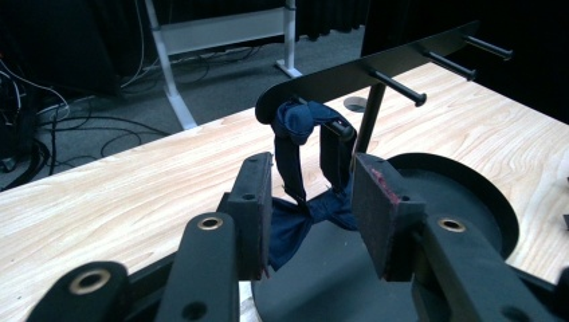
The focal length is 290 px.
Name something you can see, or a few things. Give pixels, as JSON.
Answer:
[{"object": "dark blue bow tie", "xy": [295, 223]}]

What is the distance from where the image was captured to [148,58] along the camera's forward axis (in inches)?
68.93

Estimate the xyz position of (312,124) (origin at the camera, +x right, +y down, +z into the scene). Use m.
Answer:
(0.013, -0.018, 0.145)

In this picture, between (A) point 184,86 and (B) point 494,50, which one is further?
(A) point 184,86

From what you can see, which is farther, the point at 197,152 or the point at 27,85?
the point at 27,85

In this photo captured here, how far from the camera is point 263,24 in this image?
165.8 cm

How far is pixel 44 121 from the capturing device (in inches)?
58.06

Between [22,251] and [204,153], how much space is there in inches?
8.54

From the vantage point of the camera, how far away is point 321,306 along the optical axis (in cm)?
26.3

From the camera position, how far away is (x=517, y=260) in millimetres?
299

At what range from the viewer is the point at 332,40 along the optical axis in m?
2.33

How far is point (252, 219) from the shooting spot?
75 mm

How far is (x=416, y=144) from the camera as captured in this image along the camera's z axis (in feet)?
1.40

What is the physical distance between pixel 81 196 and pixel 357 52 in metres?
2.18

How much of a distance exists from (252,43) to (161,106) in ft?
2.79

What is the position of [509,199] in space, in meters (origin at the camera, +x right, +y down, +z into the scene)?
(0.277, 0.047, 0.357)

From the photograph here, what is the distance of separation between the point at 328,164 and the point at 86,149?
1500mm

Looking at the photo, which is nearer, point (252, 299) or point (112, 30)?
point (252, 299)
